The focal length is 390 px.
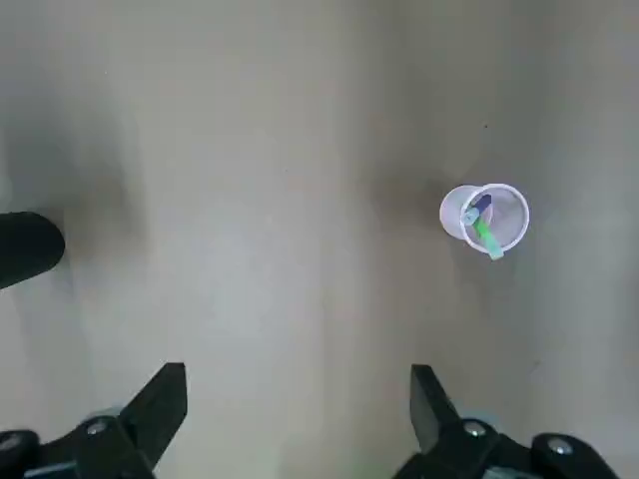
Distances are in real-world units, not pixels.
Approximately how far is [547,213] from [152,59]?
0.626 m

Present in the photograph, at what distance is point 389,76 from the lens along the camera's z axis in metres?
0.552

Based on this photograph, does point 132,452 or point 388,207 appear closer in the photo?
point 132,452

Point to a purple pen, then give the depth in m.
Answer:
(483, 203), 0.539 m

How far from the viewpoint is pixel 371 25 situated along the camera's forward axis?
54.0 cm

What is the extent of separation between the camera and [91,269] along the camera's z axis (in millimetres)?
590

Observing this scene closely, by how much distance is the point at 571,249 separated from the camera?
604mm

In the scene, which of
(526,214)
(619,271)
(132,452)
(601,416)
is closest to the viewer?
(132,452)

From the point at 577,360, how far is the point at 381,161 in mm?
465

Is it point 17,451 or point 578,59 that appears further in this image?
point 578,59

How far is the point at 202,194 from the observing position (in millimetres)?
574

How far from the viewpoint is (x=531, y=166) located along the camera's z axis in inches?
22.83

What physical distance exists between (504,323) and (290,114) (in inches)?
18.49

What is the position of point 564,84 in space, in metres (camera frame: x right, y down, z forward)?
(0.355, -0.235, 0.560)

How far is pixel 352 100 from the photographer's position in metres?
0.557

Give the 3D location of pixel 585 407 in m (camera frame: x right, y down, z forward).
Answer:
(0.448, 0.276, 0.651)

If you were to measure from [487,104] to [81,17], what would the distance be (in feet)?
1.917

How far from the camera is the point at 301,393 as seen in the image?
24.94 inches
